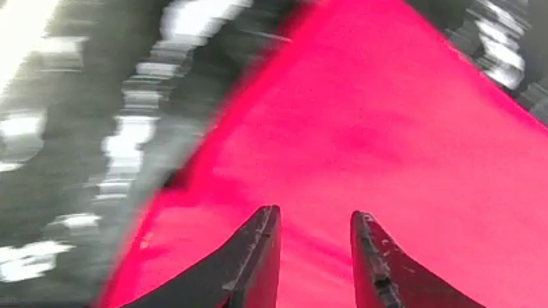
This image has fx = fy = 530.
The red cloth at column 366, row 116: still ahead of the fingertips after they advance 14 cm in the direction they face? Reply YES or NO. NO
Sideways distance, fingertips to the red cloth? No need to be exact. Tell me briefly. Best guess: 2 cm right.
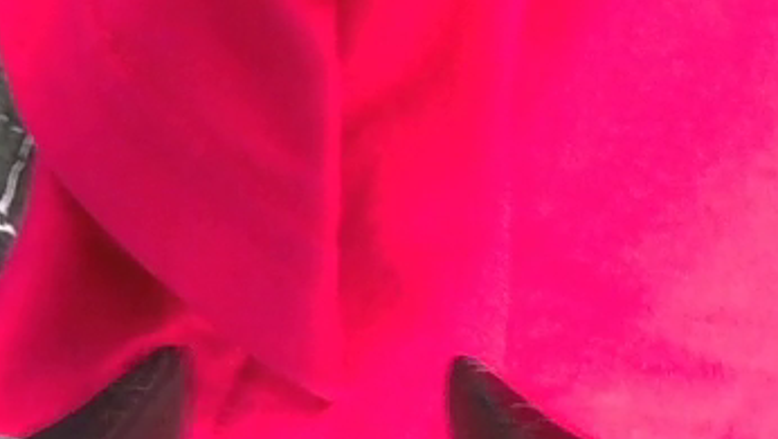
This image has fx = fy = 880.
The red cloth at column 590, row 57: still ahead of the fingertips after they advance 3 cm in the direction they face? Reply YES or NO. YES
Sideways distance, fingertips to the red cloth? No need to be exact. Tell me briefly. Best guess: 5 cm right.
